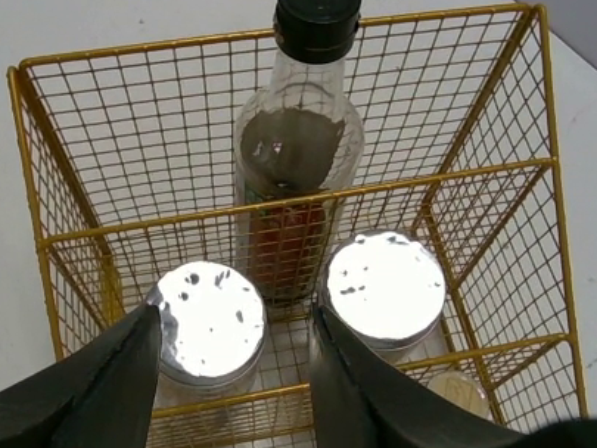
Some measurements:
What's the 3D distance the lids located at (210,320) to the tall bottle located at (295,143)? Use a full sentence.
Between the lids located at (210,320) and the tall bottle located at (295,143), the distance is 9 cm.

What's the 3D distance the spot at pixel (319,136) to the spot at pixel (176,357)? Use a full sentence.
Between the spot at pixel (319,136) and the spot at pixel (176,357), the distance is 12 cm.

What's the 3D distance the spot at pixel (112,361) to the spot at pixel (529,43)? Use a full sentence.
Between the spot at pixel (112,361) and the spot at pixel (529,43), the distance is 62 cm.

What's the 3D distance the spot at pixel (78,389) to the spot at pixel (25,52)? Use a full sentence.
Between the spot at pixel (78,389) and the spot at pixel (25,52), the distance is 57 cm.

How far from the camera would you say the lids located at (210,320) is? Use a full sentence.
The camera is separated from the lids located at (210,320) by 26 cm.

How far does the camera sit from the tall bottle located at (295,143)? Use a full sentence.
Seen from the camera, the tall bottle located at (295,143) lies at a depth of 27 cm.

